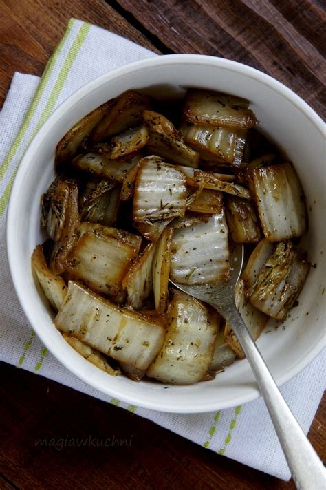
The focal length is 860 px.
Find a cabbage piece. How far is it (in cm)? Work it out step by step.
Location: (109, 327)
Endpoints: (62, 305), (157, 352)
Span in pixels = sqrt((157 - 62)**2 + (352 - 305)**2) = 106 px
Real span ~ 5.0 cm
Depth = focal length * real span / span in pixels = 860 * 5.0 / 106 = 40.6 cm
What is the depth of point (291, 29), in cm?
48.5
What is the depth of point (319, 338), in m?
0.403
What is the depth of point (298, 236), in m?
0.434
